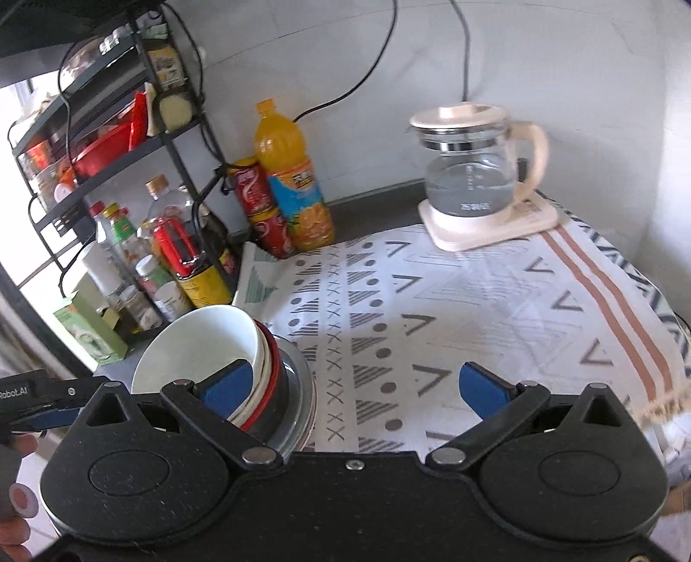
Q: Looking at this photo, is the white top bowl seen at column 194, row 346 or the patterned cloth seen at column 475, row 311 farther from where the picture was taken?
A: The patterned cloth.
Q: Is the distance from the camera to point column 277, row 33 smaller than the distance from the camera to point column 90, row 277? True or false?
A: True.
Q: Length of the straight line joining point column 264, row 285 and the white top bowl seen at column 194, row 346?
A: Around 23.7 centimetres.
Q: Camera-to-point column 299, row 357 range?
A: Around 36.0 centimetres.
